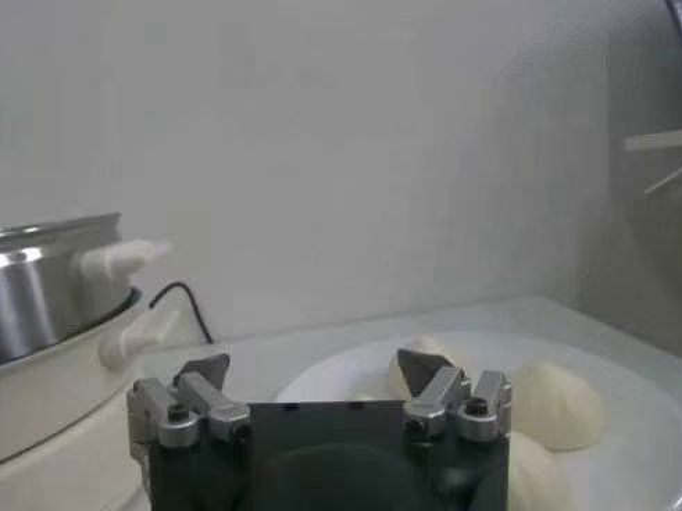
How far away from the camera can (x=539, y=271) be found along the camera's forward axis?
0.72 m

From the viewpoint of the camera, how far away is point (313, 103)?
61.2 cm

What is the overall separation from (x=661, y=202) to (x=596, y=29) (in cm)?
27.4

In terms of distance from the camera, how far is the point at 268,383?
1.652 feet

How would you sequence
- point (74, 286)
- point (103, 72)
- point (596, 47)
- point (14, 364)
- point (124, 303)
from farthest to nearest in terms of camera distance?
point (596, 47)
point (103, 72)
point (124, 303)
point (74, 286)
point (14, 364)

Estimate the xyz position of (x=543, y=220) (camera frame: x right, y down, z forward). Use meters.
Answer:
(0.298, -0.052, 0.703)

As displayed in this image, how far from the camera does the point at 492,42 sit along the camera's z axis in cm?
64.3

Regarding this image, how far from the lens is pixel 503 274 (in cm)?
70.7

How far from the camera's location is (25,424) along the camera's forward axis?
185 mm

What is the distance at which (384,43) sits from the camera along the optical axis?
2.019ft

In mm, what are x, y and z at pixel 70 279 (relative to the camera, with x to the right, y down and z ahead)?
(-127, 11, 204)

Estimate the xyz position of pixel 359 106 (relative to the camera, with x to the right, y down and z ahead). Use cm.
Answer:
(2.3, -20.1, 62.4)

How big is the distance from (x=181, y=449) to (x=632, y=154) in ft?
2.54

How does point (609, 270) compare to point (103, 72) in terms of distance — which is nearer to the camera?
point (103, 72)

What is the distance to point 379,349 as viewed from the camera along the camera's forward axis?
548 mm

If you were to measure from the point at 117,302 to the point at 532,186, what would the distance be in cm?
61.9

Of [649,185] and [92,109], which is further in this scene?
[649,185]

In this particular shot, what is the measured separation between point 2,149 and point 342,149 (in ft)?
1.46

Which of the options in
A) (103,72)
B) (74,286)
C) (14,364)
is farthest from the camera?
(103,72)

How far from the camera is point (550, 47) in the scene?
660mm

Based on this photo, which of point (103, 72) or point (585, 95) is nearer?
point (103, 72)

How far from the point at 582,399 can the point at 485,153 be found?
15.73 inches

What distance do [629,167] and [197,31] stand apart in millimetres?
643
